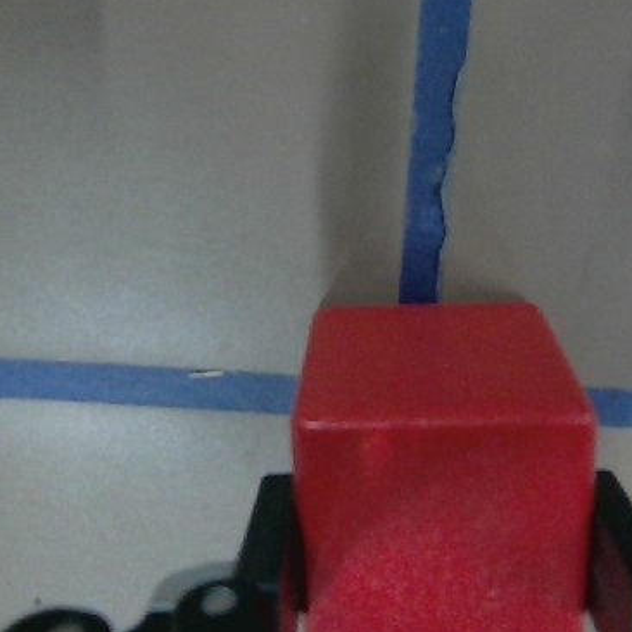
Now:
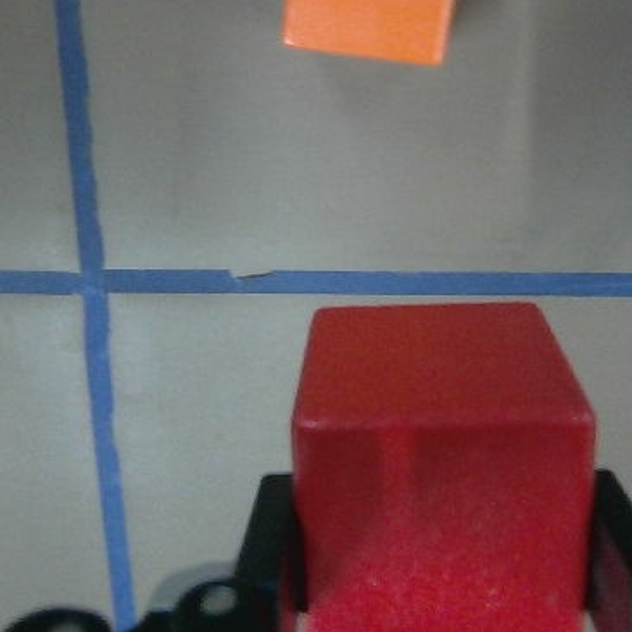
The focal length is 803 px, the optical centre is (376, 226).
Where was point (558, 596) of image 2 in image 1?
moved
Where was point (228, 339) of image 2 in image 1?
hidden
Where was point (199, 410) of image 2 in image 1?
hidden
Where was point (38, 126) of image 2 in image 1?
[363, 121]
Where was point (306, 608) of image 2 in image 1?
on the gripper
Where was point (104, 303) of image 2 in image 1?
hidden
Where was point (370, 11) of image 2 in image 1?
out of view
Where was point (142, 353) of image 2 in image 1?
hidden
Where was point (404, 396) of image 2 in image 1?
moved
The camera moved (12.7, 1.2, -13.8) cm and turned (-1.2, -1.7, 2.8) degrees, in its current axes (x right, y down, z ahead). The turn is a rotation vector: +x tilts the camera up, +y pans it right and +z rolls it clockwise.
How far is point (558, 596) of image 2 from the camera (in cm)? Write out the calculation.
In image 1: it moved, so can't triangulate
Depth by eye ≈ 13.6 cm
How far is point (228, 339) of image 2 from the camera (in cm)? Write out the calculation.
In image 1: hidden, so can't triangulate
Depth by eye ≈ 32.6 cm
